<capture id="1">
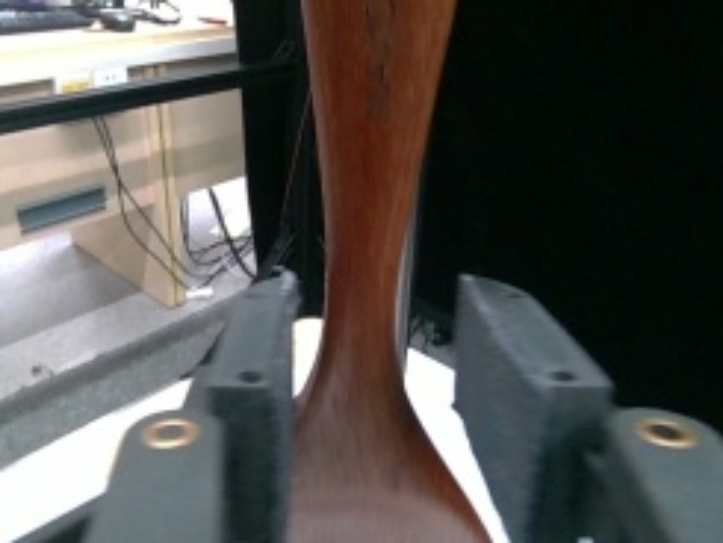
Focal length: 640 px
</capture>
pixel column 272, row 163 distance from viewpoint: 1.4 m
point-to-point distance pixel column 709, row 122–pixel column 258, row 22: 0.8 m
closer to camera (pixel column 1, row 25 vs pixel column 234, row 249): pixel column 1, row 25
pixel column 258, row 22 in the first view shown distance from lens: 1.2 m
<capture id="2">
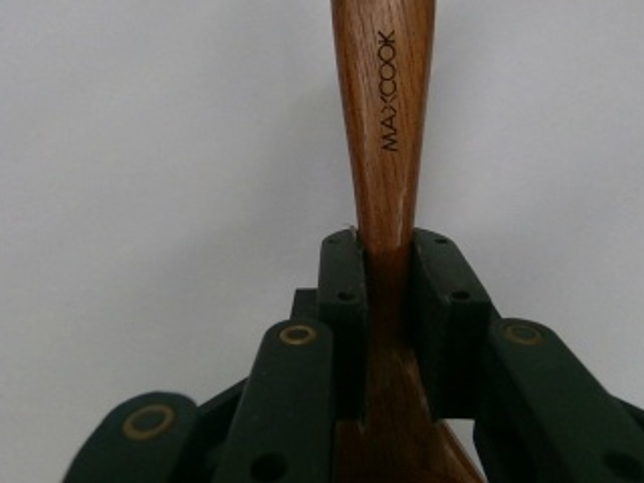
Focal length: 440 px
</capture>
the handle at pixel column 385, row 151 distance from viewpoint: 0.1 m
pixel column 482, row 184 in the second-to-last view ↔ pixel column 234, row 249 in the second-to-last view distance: 1.1 m
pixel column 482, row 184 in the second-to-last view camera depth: 1.0 m
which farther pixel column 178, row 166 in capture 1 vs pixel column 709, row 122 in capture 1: pixel column 178, row 166 in capture 1
